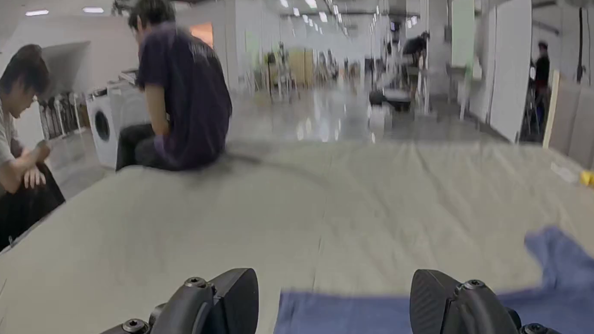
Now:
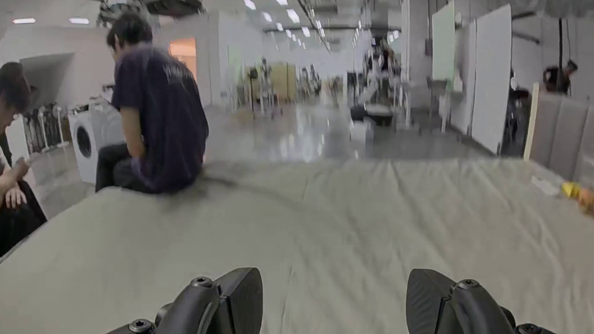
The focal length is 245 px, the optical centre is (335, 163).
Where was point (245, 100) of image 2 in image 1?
[263, 85]
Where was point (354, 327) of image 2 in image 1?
[385, 298]
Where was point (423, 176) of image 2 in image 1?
[446, 158]
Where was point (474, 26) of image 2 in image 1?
[494, 13]
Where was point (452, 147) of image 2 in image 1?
[471, 135]
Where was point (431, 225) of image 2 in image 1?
[455, 203]
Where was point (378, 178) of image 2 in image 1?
[402, 158]
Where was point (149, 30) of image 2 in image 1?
[171, 11]
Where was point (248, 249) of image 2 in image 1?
[276, 223]
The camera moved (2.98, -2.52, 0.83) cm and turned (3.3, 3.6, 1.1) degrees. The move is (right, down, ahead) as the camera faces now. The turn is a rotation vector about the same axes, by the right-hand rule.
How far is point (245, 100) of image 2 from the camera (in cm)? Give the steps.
Same point in image 1: (263, 85)
Lens distortion: small
With the camera's turn undone = (263, 85) rotated by (-3.3, -3.6, -1.1) degrees = (246, 100)
Shift in x = 246 − 245 = 1 px, too small to triangulate
Depth by eye ≈ 639.9 cm
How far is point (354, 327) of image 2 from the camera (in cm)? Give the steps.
Same point in image 1: (385, 298)
Lens distortion: too large to triangulate
Depth by eye ≈ 31.2 cm
